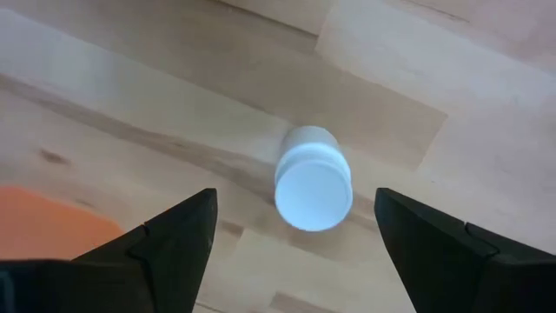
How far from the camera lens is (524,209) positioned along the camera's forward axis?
193 millimetres

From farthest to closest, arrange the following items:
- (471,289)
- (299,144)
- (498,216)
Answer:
(498,216)
(299,144)
(471,289)

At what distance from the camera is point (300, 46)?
0.178 meters

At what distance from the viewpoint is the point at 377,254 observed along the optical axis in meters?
0.212

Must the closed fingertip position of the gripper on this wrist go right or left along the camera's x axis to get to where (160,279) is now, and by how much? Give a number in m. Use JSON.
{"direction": "left", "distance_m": 0.037}

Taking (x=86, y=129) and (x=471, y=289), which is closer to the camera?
(x=471, y=289)

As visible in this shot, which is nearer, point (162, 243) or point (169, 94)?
point (162, 243)

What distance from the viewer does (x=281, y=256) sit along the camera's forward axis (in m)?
0.221

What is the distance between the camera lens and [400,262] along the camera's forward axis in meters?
0.088

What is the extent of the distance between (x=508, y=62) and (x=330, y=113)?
11.1 centimetres

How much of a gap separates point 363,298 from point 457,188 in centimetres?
11.1

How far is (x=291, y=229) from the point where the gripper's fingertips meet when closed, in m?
0.110

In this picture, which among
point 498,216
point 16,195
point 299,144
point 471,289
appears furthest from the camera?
point 16,195

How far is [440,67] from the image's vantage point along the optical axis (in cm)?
17.4

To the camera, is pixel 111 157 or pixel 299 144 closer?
pixel 299 144

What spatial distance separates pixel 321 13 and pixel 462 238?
0.496 feet

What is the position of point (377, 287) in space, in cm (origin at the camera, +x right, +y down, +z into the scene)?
(8.0, 10.3, 22.0)

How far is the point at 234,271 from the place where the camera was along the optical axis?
0.228 meters

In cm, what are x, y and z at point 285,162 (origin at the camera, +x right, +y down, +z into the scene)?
(0.5, 0.3, 13.9)

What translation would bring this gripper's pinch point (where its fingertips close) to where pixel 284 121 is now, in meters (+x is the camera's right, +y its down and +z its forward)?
(-0.005, -0.042, 0.082)

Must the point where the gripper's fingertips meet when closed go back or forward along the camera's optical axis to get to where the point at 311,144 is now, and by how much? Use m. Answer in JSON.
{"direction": "forward", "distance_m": 0.035}

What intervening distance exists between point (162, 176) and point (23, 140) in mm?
110

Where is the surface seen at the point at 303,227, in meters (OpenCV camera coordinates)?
(0.013, 0.034, 0.133)

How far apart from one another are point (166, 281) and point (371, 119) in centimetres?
15.8

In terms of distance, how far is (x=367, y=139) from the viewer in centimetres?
19.0

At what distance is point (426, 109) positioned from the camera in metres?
0.181

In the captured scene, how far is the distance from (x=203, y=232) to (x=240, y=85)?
12.1 cm
